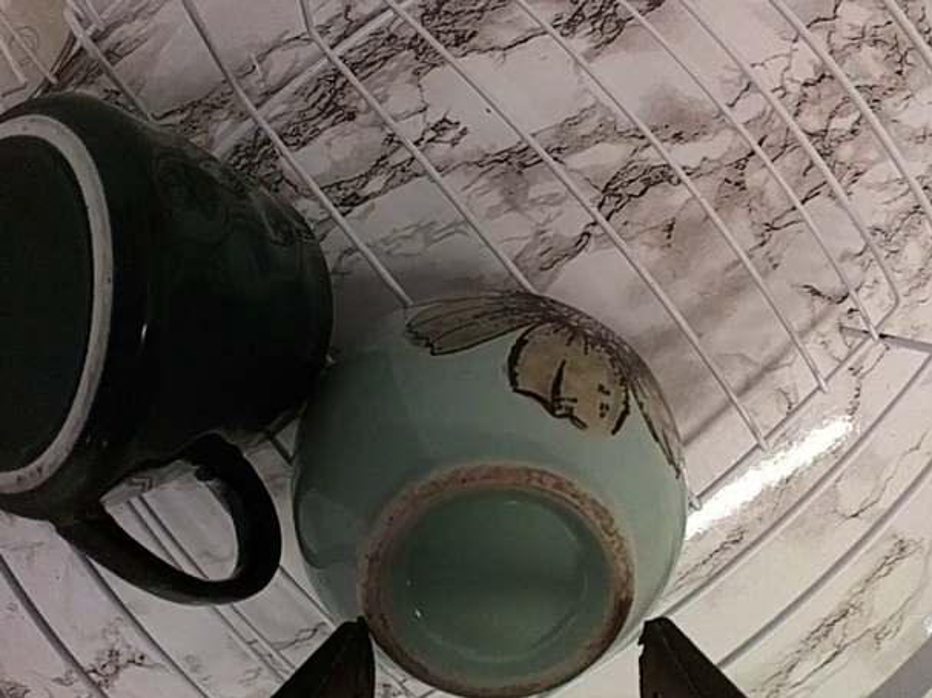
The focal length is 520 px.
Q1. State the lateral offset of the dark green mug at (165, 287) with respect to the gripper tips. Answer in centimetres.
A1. 5.7cm left.

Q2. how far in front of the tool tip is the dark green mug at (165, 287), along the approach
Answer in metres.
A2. Roughly 0.009m.

